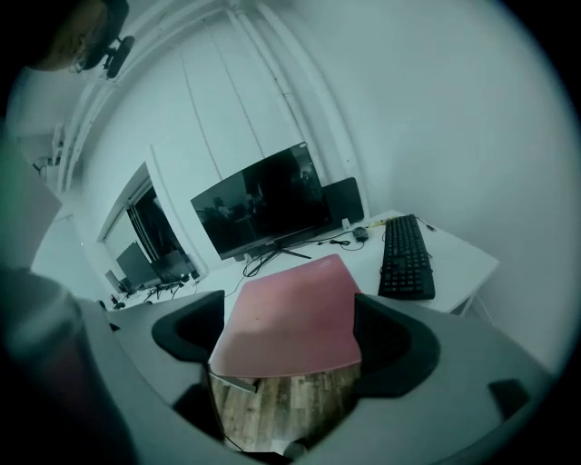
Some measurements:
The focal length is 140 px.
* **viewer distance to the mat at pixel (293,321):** 0.343m
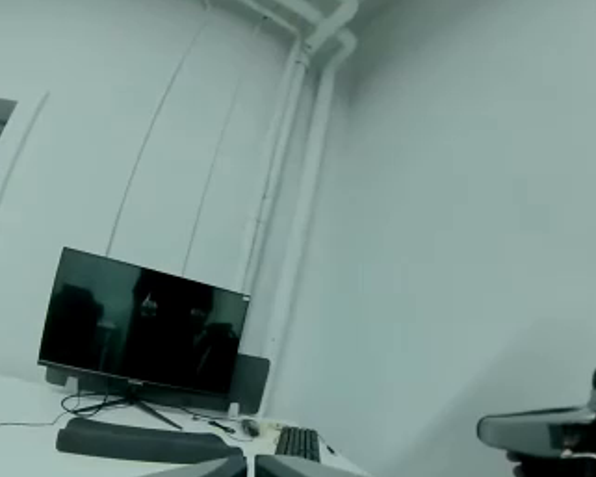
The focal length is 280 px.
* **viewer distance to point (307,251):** 1.401m
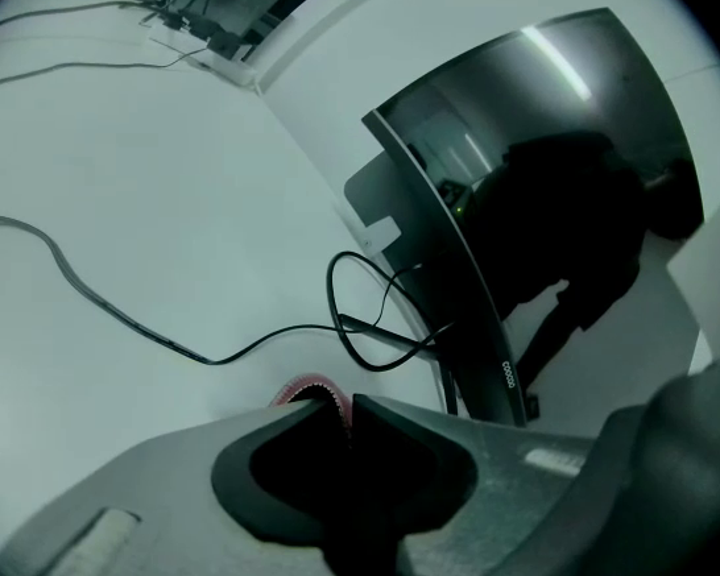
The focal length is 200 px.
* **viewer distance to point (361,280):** 0.238m
